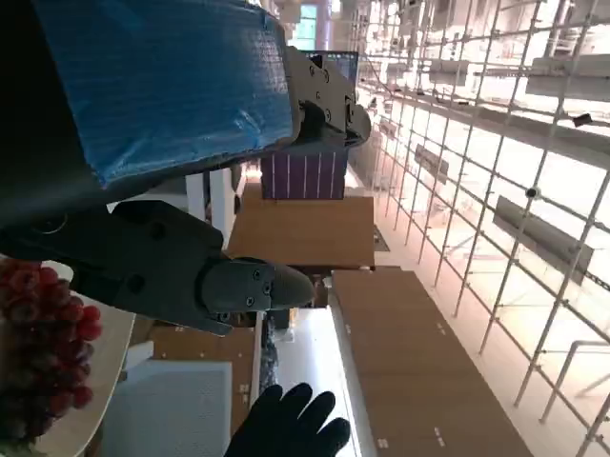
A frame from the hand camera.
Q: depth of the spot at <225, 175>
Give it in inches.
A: Around 58.6 inches.
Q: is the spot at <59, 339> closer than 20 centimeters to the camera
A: no
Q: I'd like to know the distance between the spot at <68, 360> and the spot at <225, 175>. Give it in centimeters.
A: The distance is about 122.2 centimeters.
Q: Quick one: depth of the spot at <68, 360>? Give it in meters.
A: Roughly 0.319 meters.
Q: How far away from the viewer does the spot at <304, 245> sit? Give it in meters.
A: 4.175 meters from the camera.
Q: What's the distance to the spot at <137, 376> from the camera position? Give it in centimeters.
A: Looks like 103.1 centimeters.
